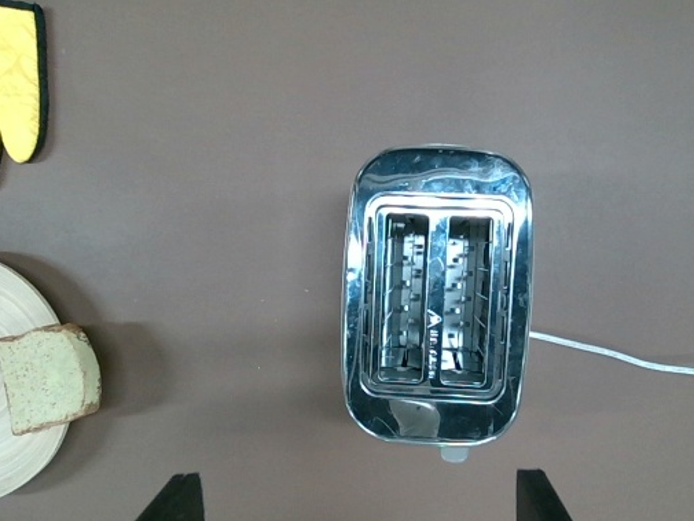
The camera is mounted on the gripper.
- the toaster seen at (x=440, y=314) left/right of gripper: Right.
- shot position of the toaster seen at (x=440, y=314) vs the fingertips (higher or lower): Higher.
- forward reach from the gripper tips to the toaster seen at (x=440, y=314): 28 cm.
